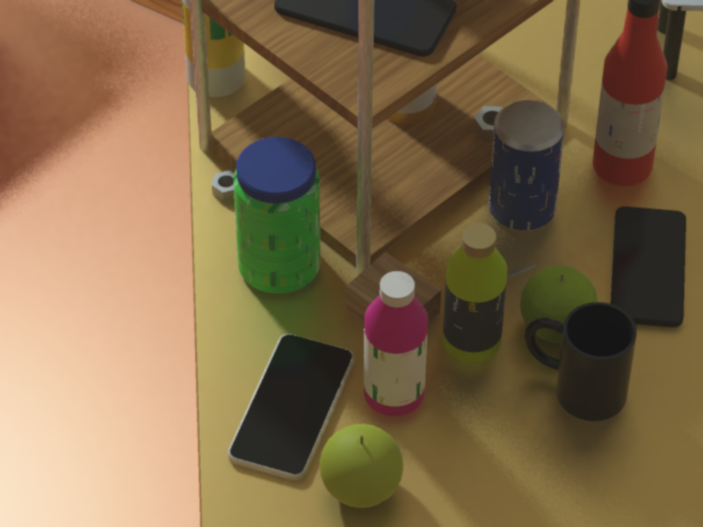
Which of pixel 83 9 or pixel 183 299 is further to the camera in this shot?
pixel 83 9

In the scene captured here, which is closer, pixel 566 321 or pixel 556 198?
pixel 566 321

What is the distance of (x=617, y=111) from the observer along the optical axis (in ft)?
7.55

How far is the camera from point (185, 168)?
3.23 meters

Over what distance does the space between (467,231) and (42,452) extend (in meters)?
0.95

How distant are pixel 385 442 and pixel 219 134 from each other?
442mm

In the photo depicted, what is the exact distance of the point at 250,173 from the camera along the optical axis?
2.19 m

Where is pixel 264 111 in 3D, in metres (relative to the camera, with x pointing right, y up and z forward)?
(-0.087, 0.153, 2.417)

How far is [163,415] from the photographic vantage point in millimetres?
2961

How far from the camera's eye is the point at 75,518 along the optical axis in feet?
9.39

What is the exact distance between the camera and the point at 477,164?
7.781 ft

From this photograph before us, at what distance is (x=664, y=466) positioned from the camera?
2.16 metres

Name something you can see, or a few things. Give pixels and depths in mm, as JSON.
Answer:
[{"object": "jar", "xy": [277, 214], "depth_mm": 2192}, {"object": "bottle", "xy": [474, 296], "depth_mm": 2160}]

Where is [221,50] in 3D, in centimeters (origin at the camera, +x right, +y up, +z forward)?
(-13.0, 21.2, 240.2)

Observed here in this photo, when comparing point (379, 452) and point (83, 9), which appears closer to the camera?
point (379, 452)

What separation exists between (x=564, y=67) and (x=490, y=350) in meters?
0.31

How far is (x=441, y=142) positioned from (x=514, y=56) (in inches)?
6.24

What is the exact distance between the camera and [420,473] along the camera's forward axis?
2152 millimetres
